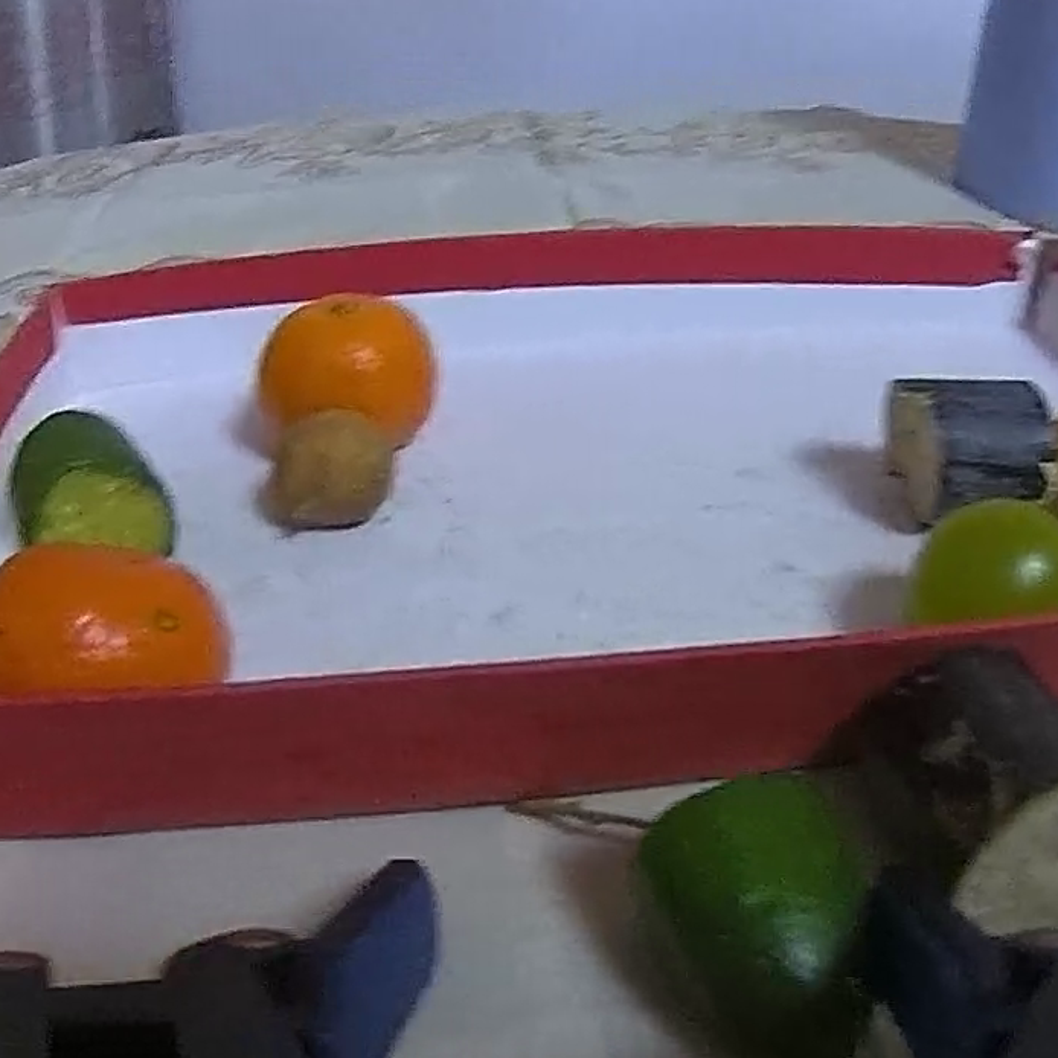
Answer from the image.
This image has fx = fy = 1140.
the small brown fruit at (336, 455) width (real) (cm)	2.6
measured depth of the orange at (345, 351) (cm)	24.9
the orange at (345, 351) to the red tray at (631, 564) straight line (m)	0.083
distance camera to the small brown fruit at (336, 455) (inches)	9.2
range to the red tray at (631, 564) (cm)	24.4
